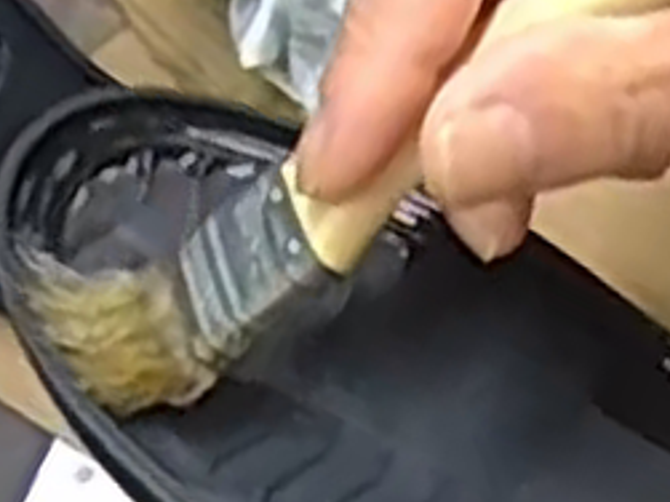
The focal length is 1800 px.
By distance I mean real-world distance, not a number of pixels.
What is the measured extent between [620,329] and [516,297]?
1.8 cm

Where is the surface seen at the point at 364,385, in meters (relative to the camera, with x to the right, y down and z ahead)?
(0.005, 0.022, 0.291)

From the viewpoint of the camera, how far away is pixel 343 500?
0.274m

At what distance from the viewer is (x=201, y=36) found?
0.447 metres

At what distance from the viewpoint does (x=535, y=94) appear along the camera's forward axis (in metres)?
0.233

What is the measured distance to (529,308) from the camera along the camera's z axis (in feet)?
0.972

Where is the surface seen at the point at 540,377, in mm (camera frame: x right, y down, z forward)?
(33, 20, 289)

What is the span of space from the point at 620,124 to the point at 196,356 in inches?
2.91

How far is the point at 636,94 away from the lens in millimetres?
236

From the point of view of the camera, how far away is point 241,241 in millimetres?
267

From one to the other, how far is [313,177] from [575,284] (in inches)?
2.59

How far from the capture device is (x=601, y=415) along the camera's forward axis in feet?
0.934

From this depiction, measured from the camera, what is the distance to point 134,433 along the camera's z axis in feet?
0.910

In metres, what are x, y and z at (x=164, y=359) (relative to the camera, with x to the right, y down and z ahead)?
(-0.025, 0.016, 0.270)

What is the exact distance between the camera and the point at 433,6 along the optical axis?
0.795ft
